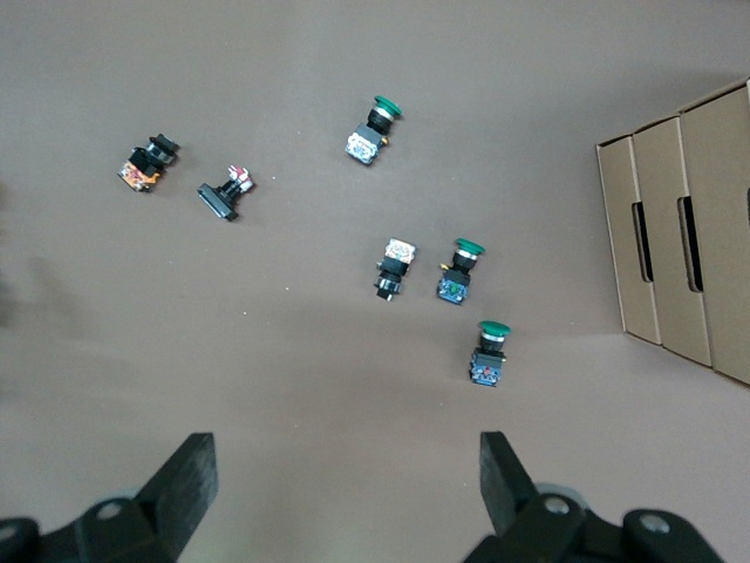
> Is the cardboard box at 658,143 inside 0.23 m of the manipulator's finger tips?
nope
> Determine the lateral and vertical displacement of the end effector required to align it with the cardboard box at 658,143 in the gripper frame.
right: 0.281 m; up: 0.161 m
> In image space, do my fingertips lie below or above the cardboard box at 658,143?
below
